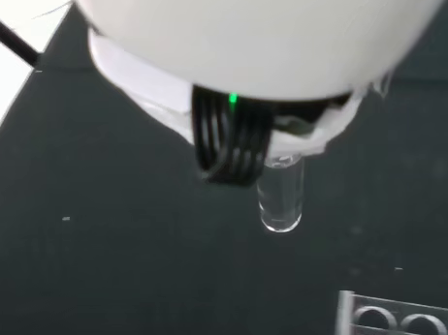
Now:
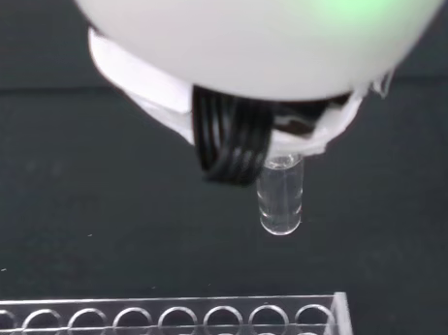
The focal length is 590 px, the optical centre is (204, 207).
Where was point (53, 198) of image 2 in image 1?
[439, 203]
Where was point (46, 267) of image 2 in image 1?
[442, 277]
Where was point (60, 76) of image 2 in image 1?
[427, 72]
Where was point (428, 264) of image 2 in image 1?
out of view
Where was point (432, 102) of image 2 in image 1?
out of view
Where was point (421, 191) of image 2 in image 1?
out of view
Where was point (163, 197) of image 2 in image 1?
out of view
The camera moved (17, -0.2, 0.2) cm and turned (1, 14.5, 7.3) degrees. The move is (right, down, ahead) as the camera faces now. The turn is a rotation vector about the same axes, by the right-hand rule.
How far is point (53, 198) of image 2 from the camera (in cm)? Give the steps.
In image 1: (439, 203)
Lens distortion: small
Corrected for the turn = (439, 203) rotated by (-1, -14.5, -7.3) degrees = (277, 194)
Parallax in x = 277 - 53 = 224 px
Pixels from centre = 277 - 204 = 73 px
Depth = (focal length * move right - pixels from centre * move ahead) / parallax = (590 * 17 - 73 * 0.2) / 224 = (10030 - 14.6) / 224 = 10015.4 / 224 = 44.7 cm
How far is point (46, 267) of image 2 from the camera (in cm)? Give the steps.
In image 1: (442, 277)
Lens distortion: small
Corrected for the turn = (442, 277) rotated by (-1, -14.5, -7.3) degrees = (289, 263)
Parallax in x = 289 - 46 = 243 px
Pixels from centre = 289 - 204 = 85 px
Depth = (focal length * move right - pixels from centre * move ahead) / parallax = (590 * 17 - 85 * 0.2) / 243 = (10030 - 17) / 243 = 10013 / 243 = 41.2 cm
